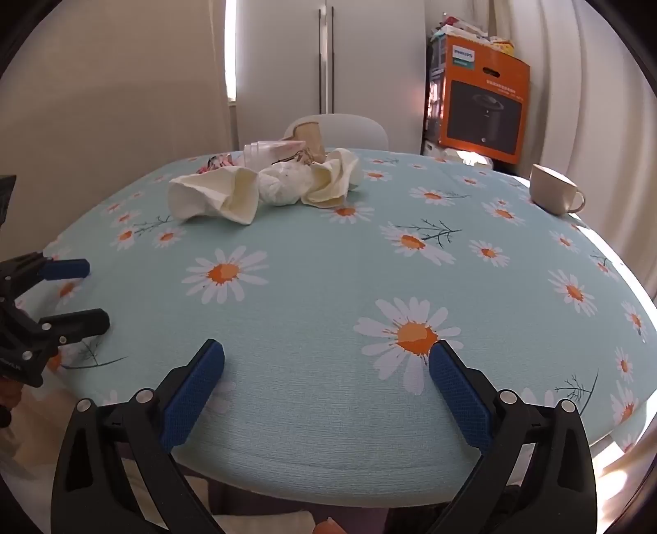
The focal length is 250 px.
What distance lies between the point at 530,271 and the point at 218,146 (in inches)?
38.66

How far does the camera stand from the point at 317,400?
0.101m

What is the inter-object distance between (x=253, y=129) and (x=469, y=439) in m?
1.473

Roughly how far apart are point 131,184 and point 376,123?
2.710 feet

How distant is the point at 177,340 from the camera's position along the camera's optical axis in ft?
0.406

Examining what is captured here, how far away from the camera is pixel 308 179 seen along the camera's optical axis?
0.244 meters

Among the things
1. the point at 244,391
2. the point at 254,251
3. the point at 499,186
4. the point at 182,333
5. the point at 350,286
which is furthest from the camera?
the point at 499,186

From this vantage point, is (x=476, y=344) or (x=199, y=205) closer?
(x=476, y=344)

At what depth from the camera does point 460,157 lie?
88.4cm

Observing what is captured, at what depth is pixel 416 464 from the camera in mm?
75

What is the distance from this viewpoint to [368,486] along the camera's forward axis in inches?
2.74

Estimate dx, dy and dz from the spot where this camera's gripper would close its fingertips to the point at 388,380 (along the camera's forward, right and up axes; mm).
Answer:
(-21, 29, -13)

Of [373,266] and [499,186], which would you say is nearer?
[373,266]

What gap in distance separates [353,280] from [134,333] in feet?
0.489

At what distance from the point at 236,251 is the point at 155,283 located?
7.1cm

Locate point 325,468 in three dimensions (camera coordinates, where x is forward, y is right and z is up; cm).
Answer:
(7.7, 0.1, -7.4)

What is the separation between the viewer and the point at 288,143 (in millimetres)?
250

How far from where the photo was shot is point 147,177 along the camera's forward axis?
0.469 m

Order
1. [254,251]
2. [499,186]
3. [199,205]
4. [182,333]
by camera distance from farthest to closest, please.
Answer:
[499,186] → [199,205] → [254,251] → [182,333]

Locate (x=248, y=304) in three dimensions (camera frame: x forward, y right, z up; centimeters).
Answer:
(14.8, -4.5, -1.8)

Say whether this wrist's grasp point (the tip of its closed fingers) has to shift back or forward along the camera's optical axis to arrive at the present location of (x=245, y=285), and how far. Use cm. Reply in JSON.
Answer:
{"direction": "forward", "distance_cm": 3.3}

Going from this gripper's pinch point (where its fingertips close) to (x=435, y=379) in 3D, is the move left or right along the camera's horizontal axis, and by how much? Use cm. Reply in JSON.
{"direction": "right", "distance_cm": 5.1}

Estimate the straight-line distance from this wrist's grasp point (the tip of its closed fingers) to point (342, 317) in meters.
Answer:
0.019

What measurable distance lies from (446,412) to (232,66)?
1.558 m

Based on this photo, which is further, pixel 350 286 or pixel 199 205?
pixel 199 205

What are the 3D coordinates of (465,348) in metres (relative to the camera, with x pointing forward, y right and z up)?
(0.118, 0.078, -0.040)

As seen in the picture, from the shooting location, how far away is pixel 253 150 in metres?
0.254
